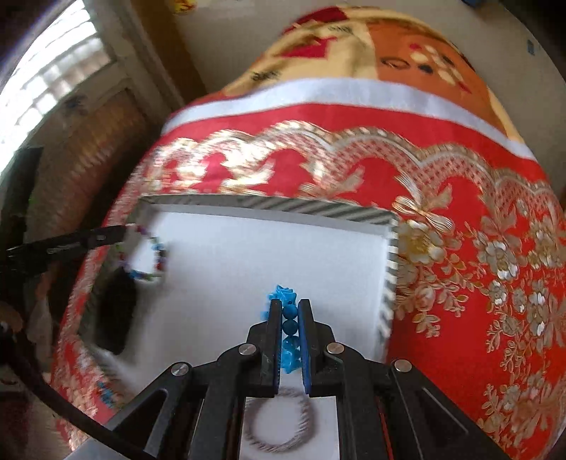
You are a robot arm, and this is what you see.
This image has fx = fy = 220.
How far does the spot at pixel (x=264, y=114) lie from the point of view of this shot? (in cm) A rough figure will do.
27 cm
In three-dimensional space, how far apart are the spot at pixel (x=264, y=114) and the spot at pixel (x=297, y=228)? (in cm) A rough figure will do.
19 cm
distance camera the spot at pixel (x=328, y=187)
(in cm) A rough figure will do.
23 cm
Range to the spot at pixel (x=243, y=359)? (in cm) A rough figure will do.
7 cm
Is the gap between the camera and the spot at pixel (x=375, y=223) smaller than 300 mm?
Yep
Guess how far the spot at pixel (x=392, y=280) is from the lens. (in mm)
132 mm
